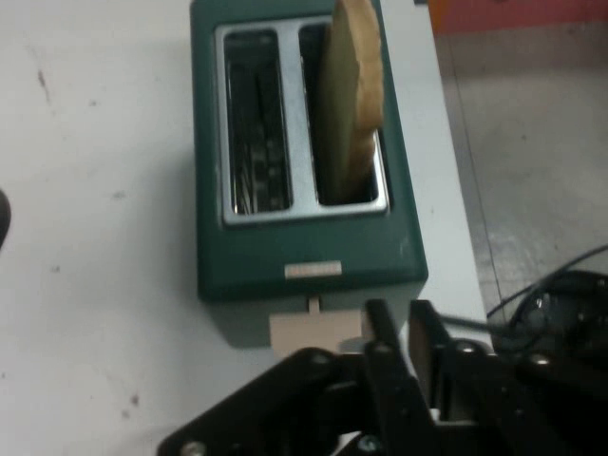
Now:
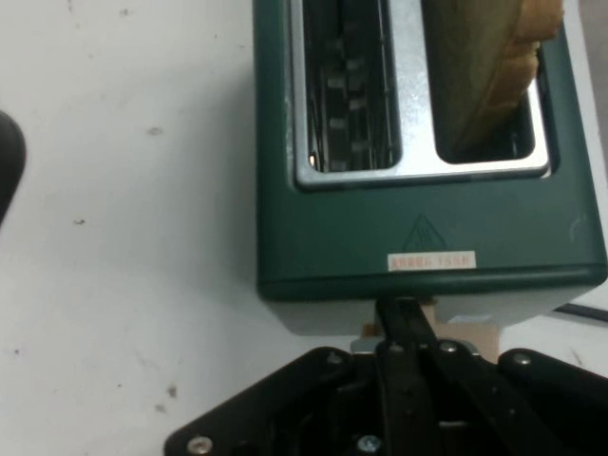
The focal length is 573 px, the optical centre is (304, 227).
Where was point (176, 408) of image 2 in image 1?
[139, 413]
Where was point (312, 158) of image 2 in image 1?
[236, 207]
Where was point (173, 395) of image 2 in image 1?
[136, 403]
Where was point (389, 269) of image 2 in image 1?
[286, 276]
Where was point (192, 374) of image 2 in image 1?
[150, 387]
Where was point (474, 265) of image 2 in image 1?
[340, 271]
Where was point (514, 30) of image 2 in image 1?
[355, 125]
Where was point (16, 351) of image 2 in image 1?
[3, 375]
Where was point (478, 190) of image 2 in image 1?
[342, 224]
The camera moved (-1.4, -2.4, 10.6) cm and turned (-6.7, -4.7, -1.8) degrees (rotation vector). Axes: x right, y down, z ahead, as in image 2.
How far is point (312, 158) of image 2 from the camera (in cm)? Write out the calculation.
In image 1: (236, 207)
Lens distortion: small
Without the rotation = (236, 207) rotated by (6.7, 4.7, 1.8) degrees = (285, 138)
Disparity in x = 285 − 312 = -27 px
Pixels from centre = 285 − 304 = -19 px
Depth = (focal length × move right − pixels from centre × move ahead) ÷ disparity = (573 × (-1.4) − (-19) × 10.6) ÷ (-27) = (-802.2 − (-201.4)) ÷ (-27) = -600.8 ÷ (-27) = 22.3 cm
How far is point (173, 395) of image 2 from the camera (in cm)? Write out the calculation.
In image 1: (136, 403)
Lens distortion: small
Without the rotation = (136, 403) rotated by (6.7, 4.7, 1.8) degrees = (186, 325)
Disparity in y = 325 − 395 = -70 px
Pixels from centre = 325 − 227 = 98 px
Depth = (focal length × move down − pixels from centre × move ahead) ÷ disparity = (573 × (-2.4) − 98 × 10.6) ÷ (-70) = (-1375.2 − 1038.8) ÷ (-70) = -2414 ÷ (-70) = 34.5 cm
